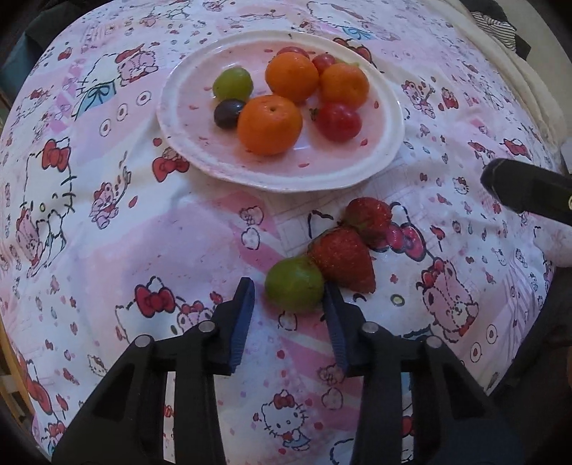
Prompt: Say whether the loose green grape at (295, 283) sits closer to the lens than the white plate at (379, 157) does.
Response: yes

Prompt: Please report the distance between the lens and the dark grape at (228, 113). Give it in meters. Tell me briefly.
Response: Depth: 0.139m.

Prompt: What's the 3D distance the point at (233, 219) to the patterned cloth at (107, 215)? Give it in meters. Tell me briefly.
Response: Looks like 0.095m.

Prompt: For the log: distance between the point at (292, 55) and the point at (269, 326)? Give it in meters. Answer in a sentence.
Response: They're about 0.192m apart.

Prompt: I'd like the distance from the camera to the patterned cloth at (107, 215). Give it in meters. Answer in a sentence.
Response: It's 0.116m away.

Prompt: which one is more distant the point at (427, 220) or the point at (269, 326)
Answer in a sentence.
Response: The point at (427, 220) is farther.

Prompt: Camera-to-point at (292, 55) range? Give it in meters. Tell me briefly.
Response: 0.133m, roughly.

